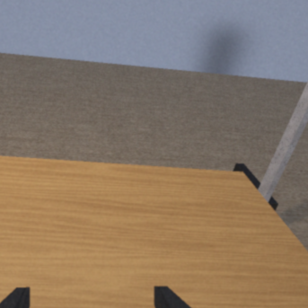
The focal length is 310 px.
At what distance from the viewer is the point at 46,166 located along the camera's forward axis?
0.591m

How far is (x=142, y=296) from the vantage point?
412 millimetres

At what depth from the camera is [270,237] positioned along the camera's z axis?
1.885ft

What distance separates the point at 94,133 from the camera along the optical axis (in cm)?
261.2

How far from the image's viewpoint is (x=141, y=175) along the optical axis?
641 mm

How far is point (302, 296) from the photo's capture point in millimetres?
486

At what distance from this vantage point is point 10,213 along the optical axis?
466mm

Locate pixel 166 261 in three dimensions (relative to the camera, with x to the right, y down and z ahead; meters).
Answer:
(0.011, 0.152, 0.471)

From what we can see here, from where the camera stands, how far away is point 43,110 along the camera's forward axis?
277.2cm

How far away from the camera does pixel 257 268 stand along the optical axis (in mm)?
506
